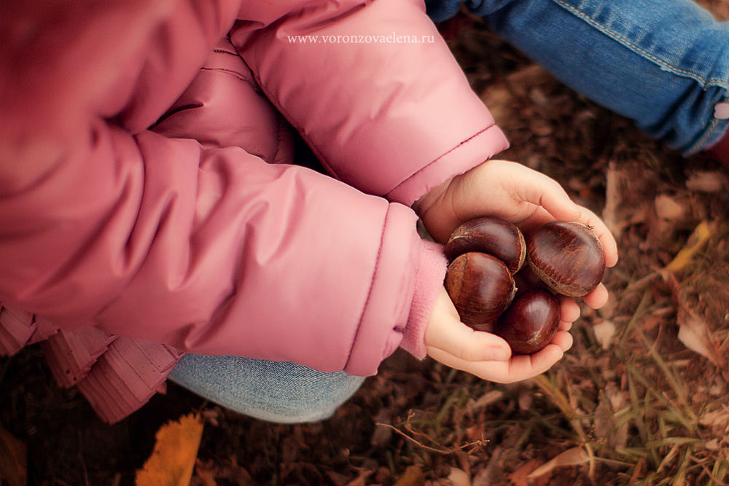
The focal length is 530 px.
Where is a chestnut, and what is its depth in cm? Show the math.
Location: (489, 241)
Endpoints: (450, 234), (525, 247)
Span in the image = sqrt((525 - 450)^2 + (247 - 234)^2) = 76 px
Actual span: about 3.5 cm
Depth = focal length * actual span / span in the image = 530 * 3.5 / 76 = 24.4 cm
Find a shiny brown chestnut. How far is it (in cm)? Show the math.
Location: (480, 288)
Endpoints: (469, 251), (490, 331)
Span in the image = sqrt((490 - 469)^2 + (331 - 251)^2) = 83 px
Actual span: about 3.6 cm
Depth = focal length * actual span / span in the image = 530 * 3.6 / 83 = 23.0 cm
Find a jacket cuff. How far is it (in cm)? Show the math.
Location: (423, 297)
Endpoints: (412, 354), (435, 243)
Span in the image = sqrt((435 - 412)^2 + (354 - 243)^2) = 113 px
Actual span: about 5.0 cm
Depth = focal length * actual span / span in the image = 530 * 5.0 / 113 = 23.5 cm
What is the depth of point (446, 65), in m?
0.250
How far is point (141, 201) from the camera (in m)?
0.199
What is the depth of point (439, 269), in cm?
23.9
